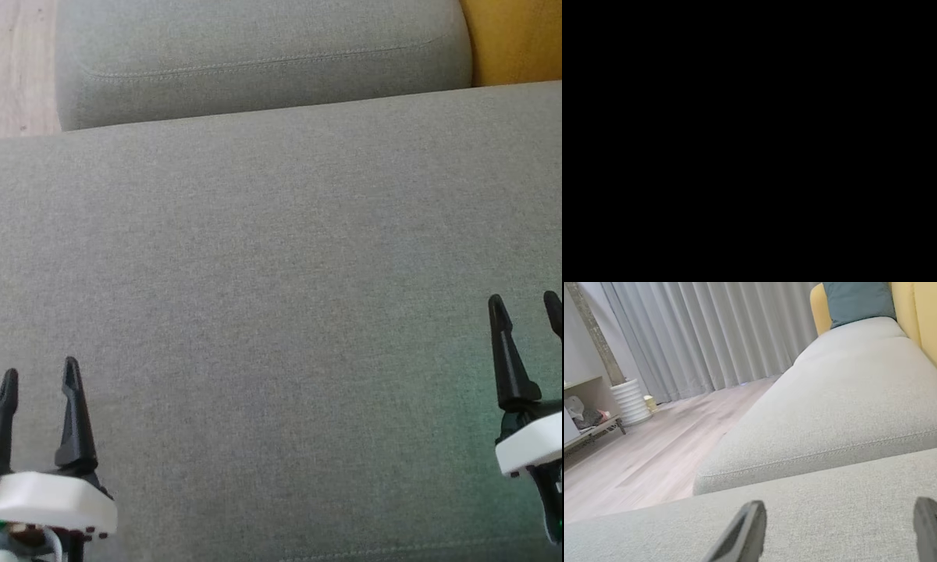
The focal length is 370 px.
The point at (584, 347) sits 3.62 m from the camera.
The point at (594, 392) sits 3.45 m from the camera.
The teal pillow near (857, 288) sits 2.65 m from the camera.
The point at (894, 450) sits 0.59 m from the camera.
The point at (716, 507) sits 0.46 m from the camera.
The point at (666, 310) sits 4.06 m from the camera.
